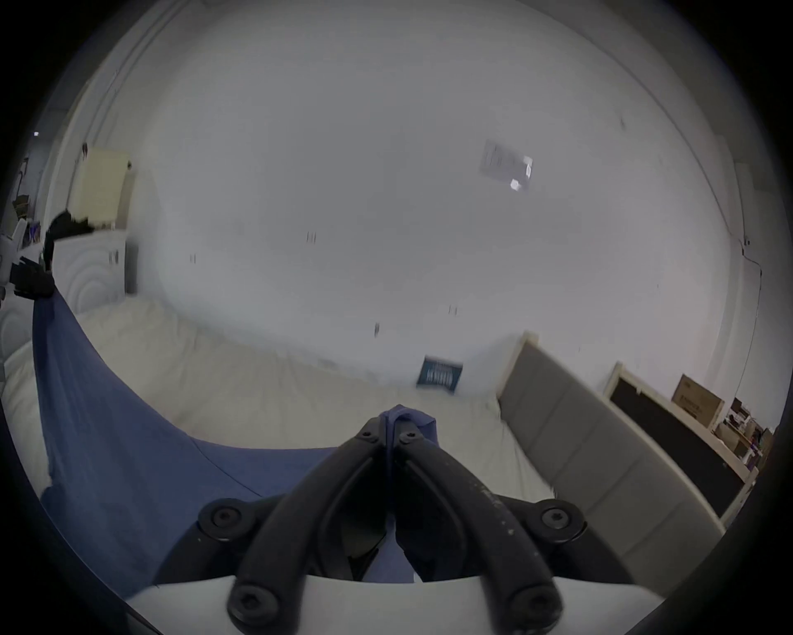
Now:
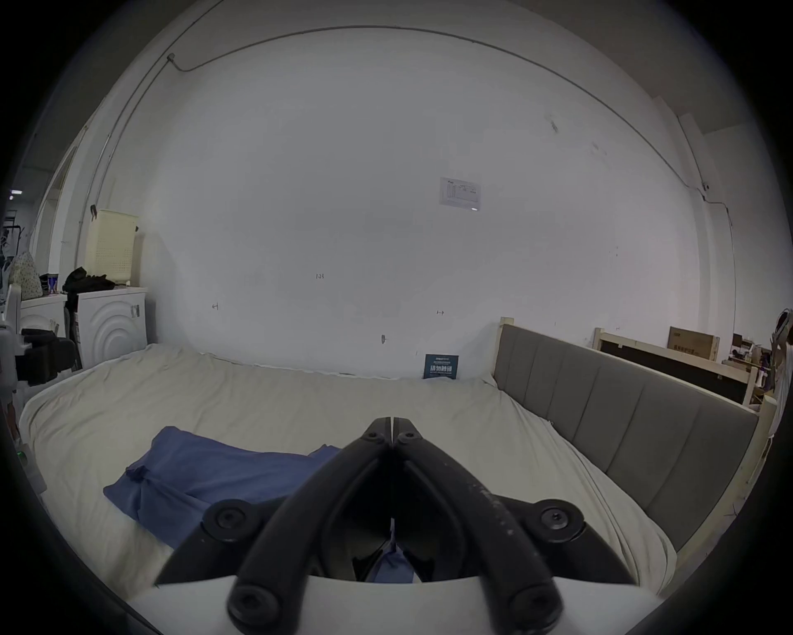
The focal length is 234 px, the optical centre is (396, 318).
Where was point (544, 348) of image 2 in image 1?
[572, 396]
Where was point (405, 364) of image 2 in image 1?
[398, 363]
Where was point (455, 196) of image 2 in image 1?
[500, 170]
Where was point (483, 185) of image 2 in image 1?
[536, 166]
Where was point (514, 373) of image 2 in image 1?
[525, 405]
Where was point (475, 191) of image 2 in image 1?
[525, 171]
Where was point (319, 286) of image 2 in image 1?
[309, 252]
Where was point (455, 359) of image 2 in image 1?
[458, 369]
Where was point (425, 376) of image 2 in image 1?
[420, 382]
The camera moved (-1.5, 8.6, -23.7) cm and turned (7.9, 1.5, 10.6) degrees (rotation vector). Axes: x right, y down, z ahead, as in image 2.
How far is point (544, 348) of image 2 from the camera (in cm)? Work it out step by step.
Match in image 1: (572, 396)
Lens distortion: too large to triangulate
Estimated depth ≈ 73.5 cm
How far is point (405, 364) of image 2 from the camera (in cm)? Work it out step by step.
Match in image 1: (398, 363)
Lens distortion: small
Without the rotation = (398, 363) rotated by (-7.9, -1.5, -10.6) degrees = (403, 397)
Shift in y = 397 - 364 = 33 px
Pixels from centre = 397 - 318 = 79 px
Depth = (focal length × move down - pixels from centre × move ahead) / shift = (234 × 8.6 - 79 × (-23.7)) / 33 = (2012.4 - (-1872.3)) / 33 = 3884.7 / 33 = 117.7 cm
